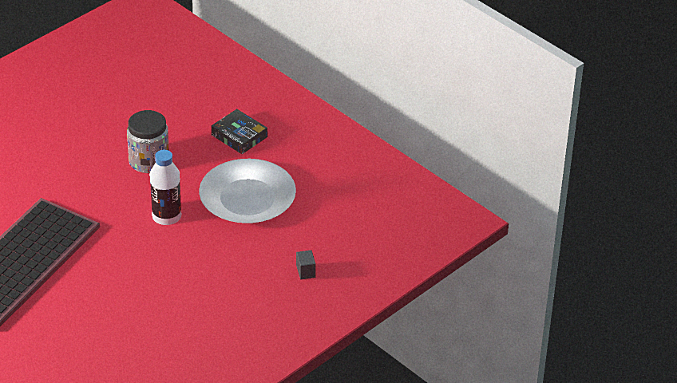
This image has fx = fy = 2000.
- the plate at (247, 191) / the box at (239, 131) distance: 0.5 feet
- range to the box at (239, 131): 12.2 feet
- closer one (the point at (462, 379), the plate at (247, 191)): the plate at (247, 191)
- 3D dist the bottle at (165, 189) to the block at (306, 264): 0.9 feet
